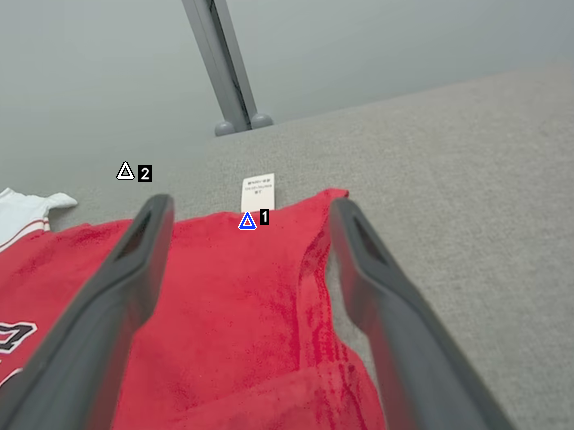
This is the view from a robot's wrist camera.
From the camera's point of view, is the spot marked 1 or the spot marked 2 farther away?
spot marked 2
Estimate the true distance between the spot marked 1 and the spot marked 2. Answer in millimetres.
204
